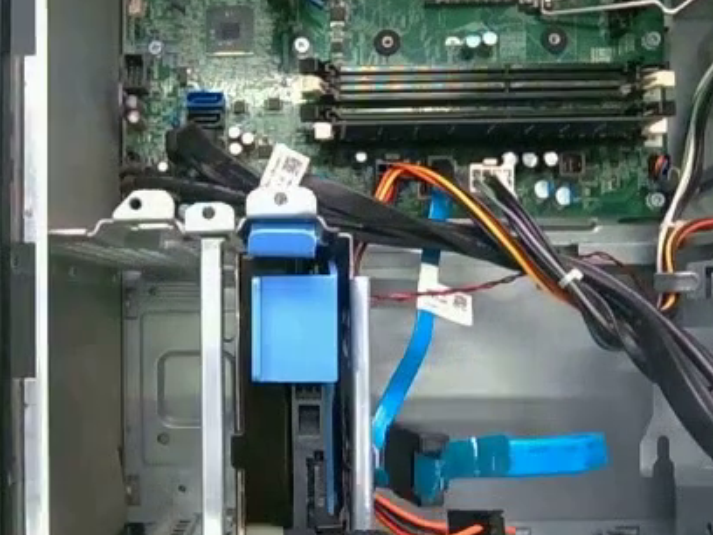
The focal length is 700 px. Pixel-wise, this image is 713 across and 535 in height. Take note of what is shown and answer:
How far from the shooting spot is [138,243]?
0.204m

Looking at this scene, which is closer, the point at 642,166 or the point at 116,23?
the point at 116,23

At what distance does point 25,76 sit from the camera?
159 mm

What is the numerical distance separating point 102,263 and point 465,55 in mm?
185

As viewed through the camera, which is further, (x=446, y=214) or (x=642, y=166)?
(x=642, y=166)

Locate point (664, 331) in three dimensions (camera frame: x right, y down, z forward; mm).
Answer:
(104, 22, 245)

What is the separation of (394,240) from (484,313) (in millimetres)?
92

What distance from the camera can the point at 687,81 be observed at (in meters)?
0.339

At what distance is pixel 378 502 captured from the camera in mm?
228

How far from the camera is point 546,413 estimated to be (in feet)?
1.096

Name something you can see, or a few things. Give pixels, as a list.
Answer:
- flat blue ribbon cable [502,455]

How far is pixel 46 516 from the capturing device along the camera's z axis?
0.155 meters

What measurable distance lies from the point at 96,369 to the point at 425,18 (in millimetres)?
213

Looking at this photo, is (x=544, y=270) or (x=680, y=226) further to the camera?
(x=680, y=226)

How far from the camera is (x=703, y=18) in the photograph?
340 millimetres

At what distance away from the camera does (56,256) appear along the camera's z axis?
22.8cm

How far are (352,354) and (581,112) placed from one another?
182 mm

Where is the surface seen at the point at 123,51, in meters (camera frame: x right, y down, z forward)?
(-0.107, -0.099, 0.311)
